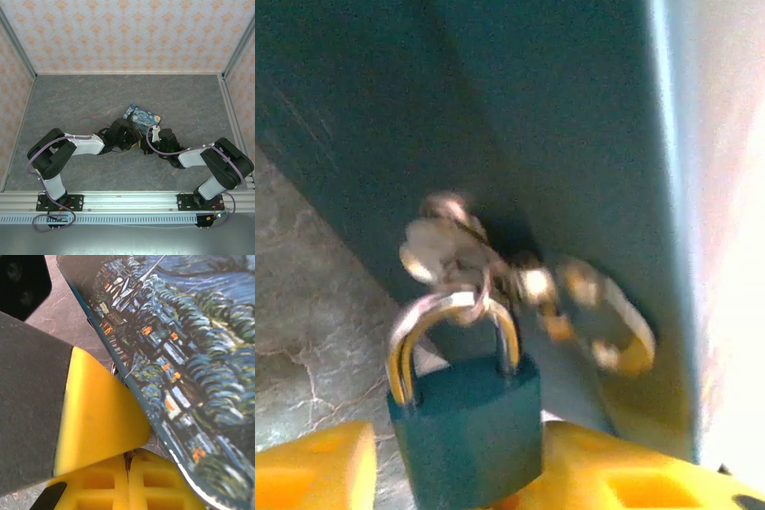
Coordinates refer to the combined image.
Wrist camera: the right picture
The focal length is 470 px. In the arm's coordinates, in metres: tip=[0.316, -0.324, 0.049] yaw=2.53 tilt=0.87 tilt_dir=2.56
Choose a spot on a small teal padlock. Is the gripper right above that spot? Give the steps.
Small teal padlock: at (467, 431)
Spot straight below the gripper: (345, 375)
Error right in the picture ≈ -0.008 m (measured in the arm's xy plane; from this camera angle, the point appears right of the landing spot)
Error up in the picture ≈ 0.015 m (measured in the arm's xy plane; from this camera angle, the point appears below the landing spot)
Picture right, in the arm's axes = (cos(yaw), sin(yaw)) = (cos(2.53), sin(2.53)) = (-0.819, 0.574)
Picture up, in the arm's axes = (-sin(yaw), cos(yaw)) = (-0.574, -0.819)
Move = error right · picture right + error up · picture up = -0.008 · (-0.819, 0.574) + 0.015 · (-0.574, -0.819) = (-0.002, -0.017) m
Goal = tip + move = (0.316, -0.324) + (-0.002, -0.017) = (0.314, -0.341) m
Length of the move = √((-0.002)² + (-0.017)²) = 0.017 m
Lined up (within 0.02 m)? 0.017 < 0.02, so yes
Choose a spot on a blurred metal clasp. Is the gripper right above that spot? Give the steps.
Blurred metal clasp: at (468, 254)
Spot straight below the gripper: (345, 375)
Error right in the picture ≈ -0.006 m (measured in the arm's xy plane; from this camera angle, the point appears right of the landing spot)
Error up in the picture ≈ 0.046 m
Picture right, in the arm's axes = (cos(yaw), sin(yaw)) = (cos(2.53), sin(2.53)) = (-0.819, 0.574)
Picture up, in the arm's axes = (-sin(yaw), cos(yaw)) = (-0.574, -0.819)
Move = error right · picture right + error up · picture up = -0.006 · (-0.819, 0.574) + 0.046 · (-0.574, -0.819) = (-0.021, -0.041) m
Goal = tip + move = (0.316, -0.324) + (-0.021, -0.041) = (0.295, -0.365) m
Length of the move = √((-0.021)² + (-0.041)²) = 0.046 m
Lined up (within 0.02 m)? 0.046 ≥ 0.02, so no
